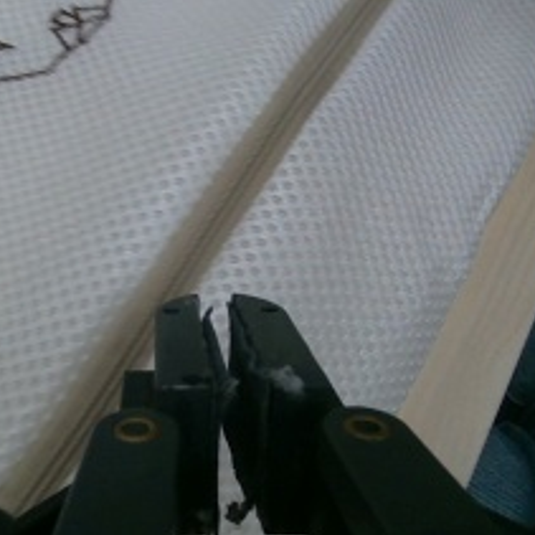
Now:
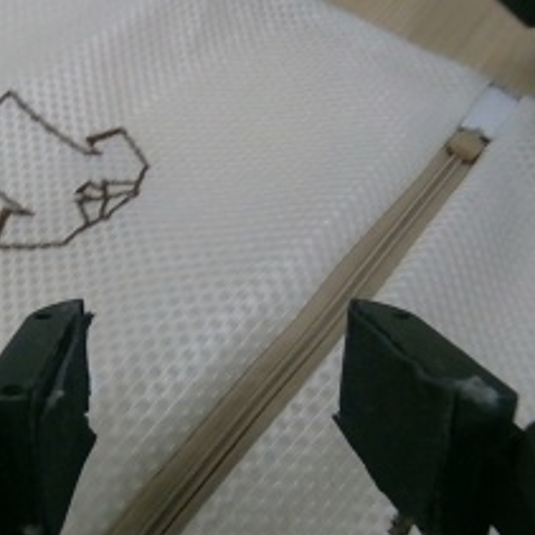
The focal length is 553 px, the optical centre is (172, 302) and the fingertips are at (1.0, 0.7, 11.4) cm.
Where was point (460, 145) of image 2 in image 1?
out of view
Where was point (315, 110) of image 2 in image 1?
out of view
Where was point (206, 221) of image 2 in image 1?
[179, 32]
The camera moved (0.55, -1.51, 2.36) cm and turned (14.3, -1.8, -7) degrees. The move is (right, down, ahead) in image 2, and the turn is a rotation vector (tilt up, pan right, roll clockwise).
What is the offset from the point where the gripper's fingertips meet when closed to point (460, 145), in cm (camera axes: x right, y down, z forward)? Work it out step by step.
In image 1: out of view, so can't triangulate
Depth ≈ 20.5 cm
Right of the camera = (x − centre x) × depth ÷ focal length = (460 − 172) × 20.5 ÷ 553 = 10.7 cm
Down from the camera = (y − centre y) × depth ÷ focal length = (145 − 302) × 20.5 ÷ 553 = -5.8 cm
Offset = (right, down, depth) − fingertips = (10.7, -5.8, 20.5) − (1.0, 0.7, 11.4) = (9.7, -6.5, 9.1) cm
Between the fingers? no
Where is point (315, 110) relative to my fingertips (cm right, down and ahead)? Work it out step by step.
In image 1: out of view, so can't triangulate
Depth ≈ 20.9 cm
Right of the camera = (x − centre x) × depth ÷ focal length = (315 − 172) × 20.9 ÷ 553 = 5.4 cm
Down from the camera = (y − centre y) × depth ÷ focal length = (110 − 302) × 20.9 ÷ 553 = -7.3 cm
Offset = (right, down, depth) − fingertips = (5.4, -7.3, 20.9) − (1.0, 0.7, 11.4) = (4.4, -8.0, 9.5) cm
Between the fingers? no
